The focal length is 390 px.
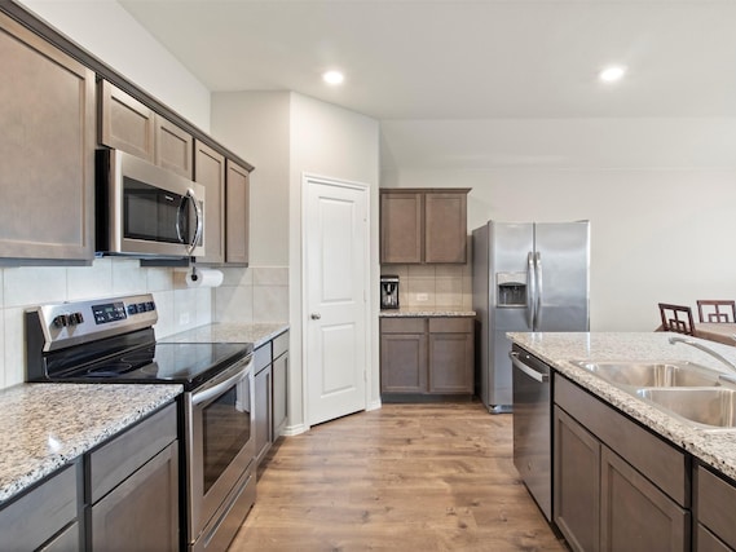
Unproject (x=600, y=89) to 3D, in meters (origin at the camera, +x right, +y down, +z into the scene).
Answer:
(1.87, -1.50, 3.10)

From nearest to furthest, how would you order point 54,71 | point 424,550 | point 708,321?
point 54,71 < point 424,550 < point 708,321

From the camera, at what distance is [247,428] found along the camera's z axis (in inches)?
82.8

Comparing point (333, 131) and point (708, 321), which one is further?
point (708, 321)

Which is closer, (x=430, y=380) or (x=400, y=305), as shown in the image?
(x=430, y=380)

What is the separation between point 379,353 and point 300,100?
7.70 ft

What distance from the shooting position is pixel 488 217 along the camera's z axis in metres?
4.66

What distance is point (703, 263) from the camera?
15.3ft

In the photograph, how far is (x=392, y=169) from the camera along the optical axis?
15.6ft

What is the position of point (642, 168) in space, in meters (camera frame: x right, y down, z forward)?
(3.33, -1.30, 4.66)

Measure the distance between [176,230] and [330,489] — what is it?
1703 millimetres

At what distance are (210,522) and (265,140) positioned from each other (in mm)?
2620

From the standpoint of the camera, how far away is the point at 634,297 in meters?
4.66

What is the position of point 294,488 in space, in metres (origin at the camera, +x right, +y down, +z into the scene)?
(-0.44, 1.27, 2.39)

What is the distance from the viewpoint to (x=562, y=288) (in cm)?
356

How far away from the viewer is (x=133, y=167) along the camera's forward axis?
1631 millimetres

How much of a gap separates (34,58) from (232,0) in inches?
47.7

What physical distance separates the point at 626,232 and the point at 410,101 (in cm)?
322

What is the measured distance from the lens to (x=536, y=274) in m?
3.53

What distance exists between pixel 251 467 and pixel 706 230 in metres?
5.61

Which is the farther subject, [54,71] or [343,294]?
[343,294]

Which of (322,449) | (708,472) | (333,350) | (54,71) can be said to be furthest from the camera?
(333,350)

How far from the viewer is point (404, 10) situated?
2.17m
